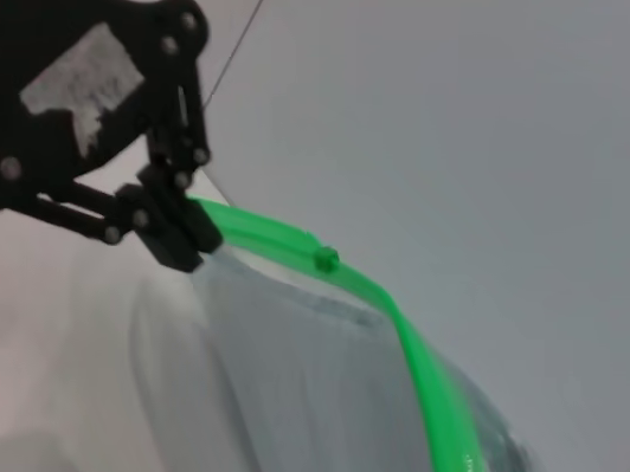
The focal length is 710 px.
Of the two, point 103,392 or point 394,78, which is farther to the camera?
point 394,78

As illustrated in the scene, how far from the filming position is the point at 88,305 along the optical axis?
1.233ft

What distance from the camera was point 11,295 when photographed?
0.349 meters

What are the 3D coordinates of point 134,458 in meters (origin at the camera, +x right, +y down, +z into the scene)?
(-0.083, 0.102, 0.332)

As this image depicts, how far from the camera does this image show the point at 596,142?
0.379m

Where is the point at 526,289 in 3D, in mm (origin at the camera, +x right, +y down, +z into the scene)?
(119, 30, 407)

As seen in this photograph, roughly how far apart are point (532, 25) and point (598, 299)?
155 millimetres

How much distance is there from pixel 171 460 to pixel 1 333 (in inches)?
3.87

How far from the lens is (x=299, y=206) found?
1.707ft

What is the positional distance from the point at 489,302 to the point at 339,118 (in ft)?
0.536

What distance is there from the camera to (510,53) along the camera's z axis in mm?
409

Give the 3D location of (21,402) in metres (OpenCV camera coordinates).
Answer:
(-0.125, 0.071, 0.310)

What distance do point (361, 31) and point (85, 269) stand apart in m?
0.235

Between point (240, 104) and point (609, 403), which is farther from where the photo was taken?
point (240, 104)

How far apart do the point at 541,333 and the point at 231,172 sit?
0.274 meters

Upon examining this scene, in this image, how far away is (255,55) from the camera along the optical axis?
1.782 feet

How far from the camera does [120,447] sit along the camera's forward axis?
0.331 m

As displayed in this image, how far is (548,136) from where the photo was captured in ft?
1.299

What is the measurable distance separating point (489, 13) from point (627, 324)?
0.623ft

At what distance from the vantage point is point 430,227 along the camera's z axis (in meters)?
0.448

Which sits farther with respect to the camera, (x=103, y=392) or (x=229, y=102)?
(x=229, y=102)
